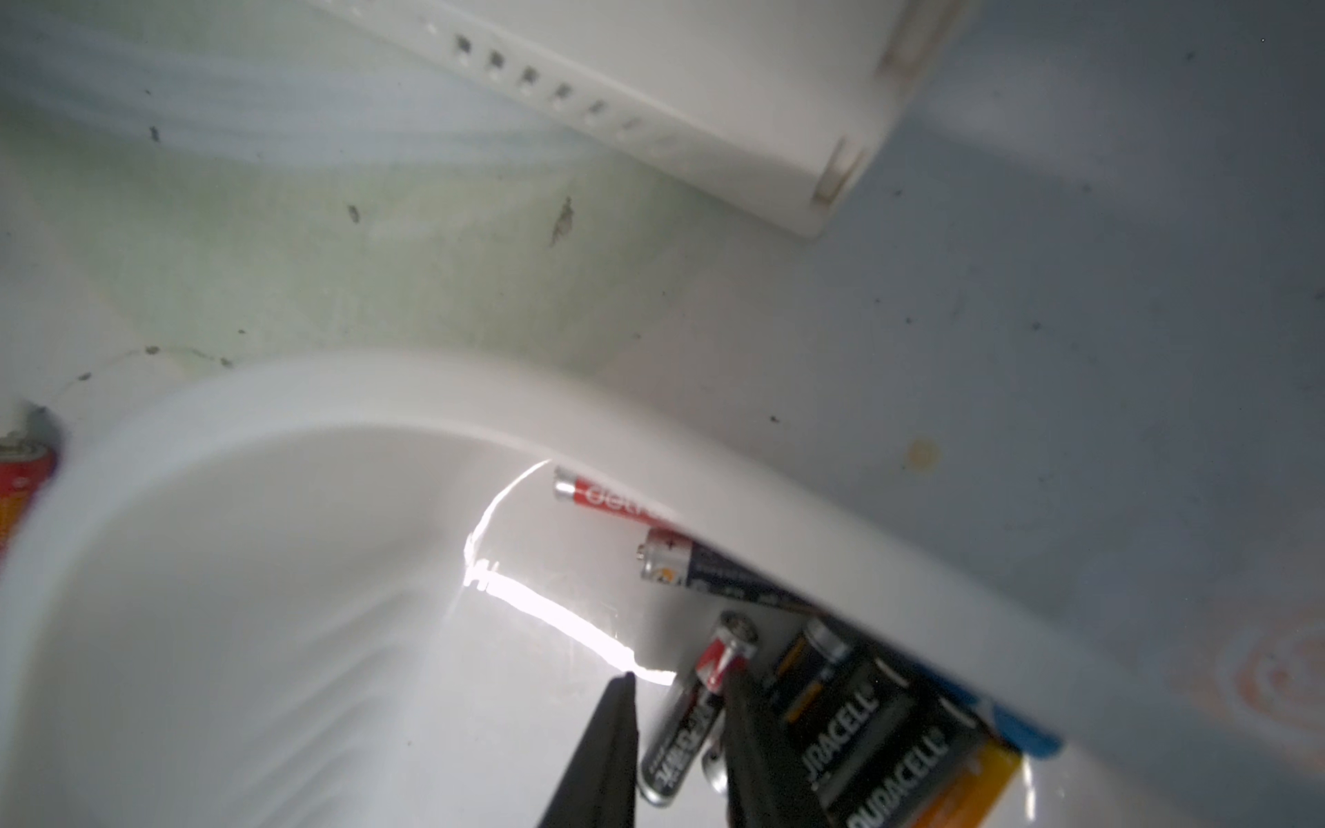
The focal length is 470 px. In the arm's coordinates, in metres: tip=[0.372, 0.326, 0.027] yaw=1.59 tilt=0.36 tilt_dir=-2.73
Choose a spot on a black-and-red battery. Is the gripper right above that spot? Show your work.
Black-and-red battery: at (673, 746)
Going straight down, the gripper lands at: (673, 663)
Gap right in the picture ≈ 0.001 m
Gap up in the picture ≈ -0.016 m
Picture right, in the arm's axes = (cos(yaw), sin(yaw)) = (cos(1.59), sin(1.59)) = (-0.019, 1.000)
Picture up, in the arm's axes = (-sin(yaw), cos(yaw)) = (-1.000, -0.019)
Move = gap right × picture right + gap up × picture up = 0.001 × (-0.019, 1.000) + (-0.016) × (-1.000, -0.019) = (0.016, 0.001) m
New position = tip + move = (0.372, 0.326) + (0.016, 0.001) = (0.388, 0.327) m
Length of the move = √(0.016² + 0.001²) = 0.016 m
Lined up (within 0.02 m)? 0.016 < 0.02, so yes
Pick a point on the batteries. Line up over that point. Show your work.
Batteries: at (725, 566)
Going straight down, the gripper lands at: (673, 663)
Gap right in the picture ≈ 0.011 m
Gap up in the picture ≈ 0.023 m
Picture right, in the arm's axes = (cos(yaw), sin(yaw)) = (cos(1.59), sin(1.59)) = (-0.019, 1.000)
Picture up, in the arm's axes = (-sin(yaw), cos(yaw)) = (-1.000, -0.019)
Move = gap right × picture right + gap up × picture up = 0.011 × (-0.019, 1.000) + 0.023 × (-1.000, -0.019) = (-0.023, 0.011) m
New position = tip + move = (0.372, 0.326) + (-0.023, 0.011) = (0.349, 0.337) m
Length of the move = √((-0.023)² + 0.011²) = 0.025 m
Already lined up (within 0.02 m)? 0.025 ≥ 0.02, so no
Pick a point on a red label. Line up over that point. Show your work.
Red label: at (609, 495)
Going straight down, the gripper lands at: (673, 663)
Gap right in the picture ≈ -0.013 m
Gap up in the picture ≈ 0.035 m
Picture right, in the arm's axes = (cos(yaw), sin(yaw)) = (cos(1.59), sin(1.59)) = (-0.019, 1.000)
Picture up, in the arm's axes = (-sin(yaw), cos(yaw)) = (-1.000, -0.019)
Move = gap right × picture right + gap up × picture up = -0.013 × (-0.019, 1.000) + 0.035 × (-1.000, -0.019) = (-0.035, -0.014) m
New position = tip + move = (0.372, 0.326) + (-0.035, -0.014) = (0.337, 0.312) m
Length of the move = √((-0.035)² + (-0.014)²) = 0.038 m
Already lined up (within 0.02 m)? 0.038 ≥ 0.02, so no
